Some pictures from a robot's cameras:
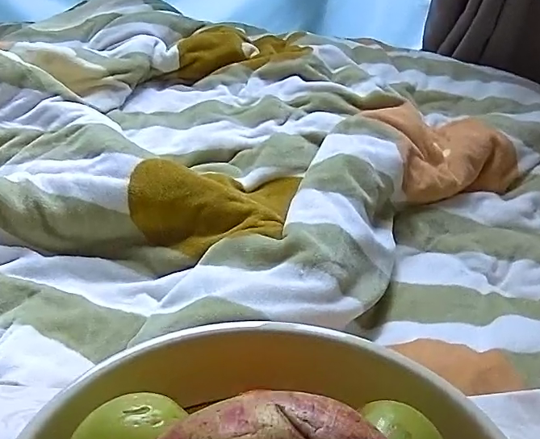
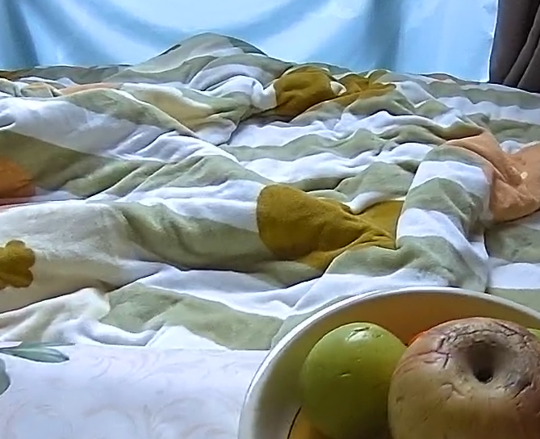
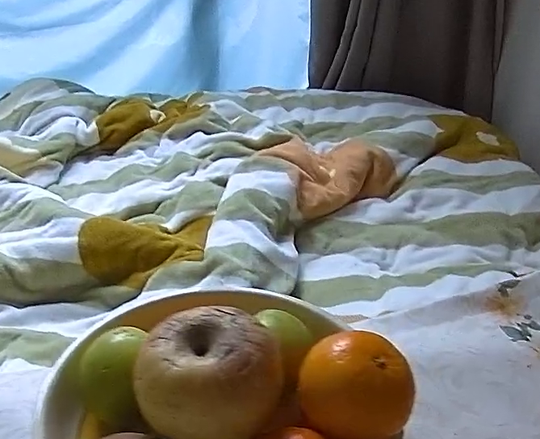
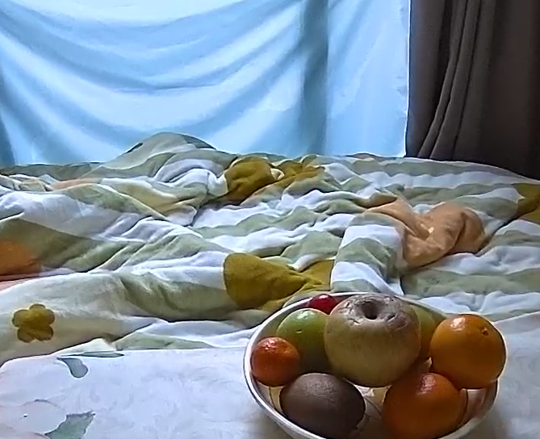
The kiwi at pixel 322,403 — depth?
About 39.0 centimeters from the camera.

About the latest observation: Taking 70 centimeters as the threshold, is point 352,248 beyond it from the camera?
yep

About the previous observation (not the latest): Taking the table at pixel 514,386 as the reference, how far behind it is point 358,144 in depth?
Point 358,144 is 62.4 centimeters farther back.

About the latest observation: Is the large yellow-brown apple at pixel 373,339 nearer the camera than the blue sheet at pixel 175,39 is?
yep

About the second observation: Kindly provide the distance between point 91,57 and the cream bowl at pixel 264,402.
Roughly 135.0 centimeters in a straight line.

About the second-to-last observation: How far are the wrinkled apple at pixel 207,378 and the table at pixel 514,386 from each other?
Somewhere around 21.7 centimeters.

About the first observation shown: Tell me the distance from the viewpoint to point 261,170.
Roughly 70.4 centimeters.

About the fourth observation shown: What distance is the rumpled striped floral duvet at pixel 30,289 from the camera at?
Estimated at 86.8 centimeters.

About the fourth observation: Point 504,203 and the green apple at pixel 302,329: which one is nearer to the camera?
The green apple at pixel 302,329 is closer.

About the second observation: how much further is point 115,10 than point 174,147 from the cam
I'd say 53.8 centimeters.

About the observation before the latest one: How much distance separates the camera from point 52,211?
77.1 centimeters or so.

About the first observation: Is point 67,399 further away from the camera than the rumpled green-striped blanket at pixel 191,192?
nope

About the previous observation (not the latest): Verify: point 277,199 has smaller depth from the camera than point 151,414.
nope

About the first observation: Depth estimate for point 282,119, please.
Maybe 81.5 centimeters.

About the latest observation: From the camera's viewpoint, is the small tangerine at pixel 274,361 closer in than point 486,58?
yep

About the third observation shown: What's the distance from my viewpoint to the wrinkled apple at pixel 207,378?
I'd estimate 25.1 centimeters.

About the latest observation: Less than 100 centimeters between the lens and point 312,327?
yep

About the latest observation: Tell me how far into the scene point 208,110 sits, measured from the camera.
Point 208,110 sits about 164.1 centimeters away.

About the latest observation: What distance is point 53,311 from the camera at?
Its depth is about 83.0 centimeters.

